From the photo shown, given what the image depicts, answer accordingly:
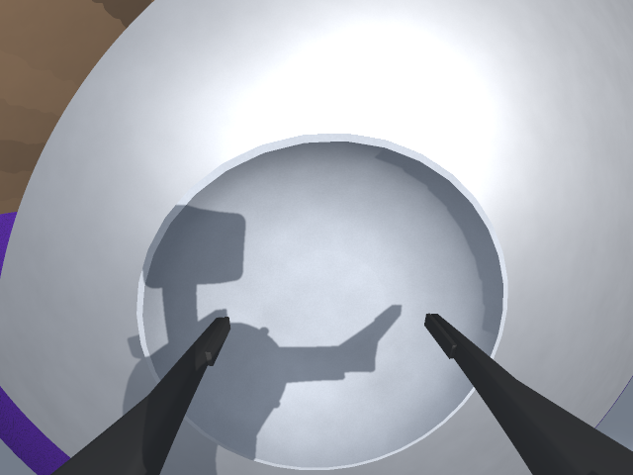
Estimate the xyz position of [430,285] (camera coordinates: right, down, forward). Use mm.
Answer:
(62, 26, 142)

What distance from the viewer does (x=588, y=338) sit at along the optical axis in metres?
0.19

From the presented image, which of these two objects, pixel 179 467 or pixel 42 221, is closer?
pixel 42 221

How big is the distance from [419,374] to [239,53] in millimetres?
209

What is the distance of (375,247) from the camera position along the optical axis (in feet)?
0.47

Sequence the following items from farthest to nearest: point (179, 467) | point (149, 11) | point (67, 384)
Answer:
point (179, 467)
point (67, 384)
point (149, 11)

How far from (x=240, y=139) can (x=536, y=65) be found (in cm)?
22.1

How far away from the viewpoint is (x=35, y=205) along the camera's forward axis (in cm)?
12.7

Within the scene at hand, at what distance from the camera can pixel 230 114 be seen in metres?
0.13

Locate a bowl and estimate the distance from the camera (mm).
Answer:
[323, 298], 148 mm

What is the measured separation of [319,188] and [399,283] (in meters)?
0.07

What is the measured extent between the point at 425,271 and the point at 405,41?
0.441 ft

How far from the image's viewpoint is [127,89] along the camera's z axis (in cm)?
12.3

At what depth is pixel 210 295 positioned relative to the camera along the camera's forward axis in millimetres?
132

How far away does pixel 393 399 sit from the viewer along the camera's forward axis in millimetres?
144

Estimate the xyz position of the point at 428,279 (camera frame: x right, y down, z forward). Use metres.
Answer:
(0.061, 0.023, 0.142)

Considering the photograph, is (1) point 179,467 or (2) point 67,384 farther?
(1) point 179,467

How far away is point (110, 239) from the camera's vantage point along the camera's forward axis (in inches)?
5.40
